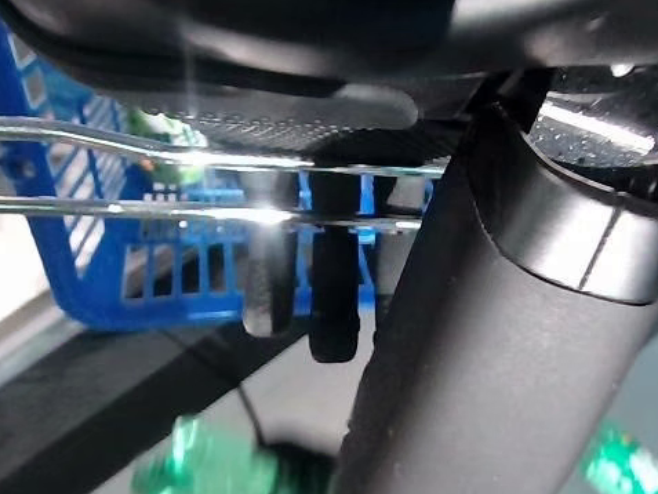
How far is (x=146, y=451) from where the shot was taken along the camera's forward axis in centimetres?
85.0

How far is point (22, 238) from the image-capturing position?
2.297 feet

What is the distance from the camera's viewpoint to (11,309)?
749mm

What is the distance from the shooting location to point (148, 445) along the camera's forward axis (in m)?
0.843

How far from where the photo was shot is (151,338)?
707mm
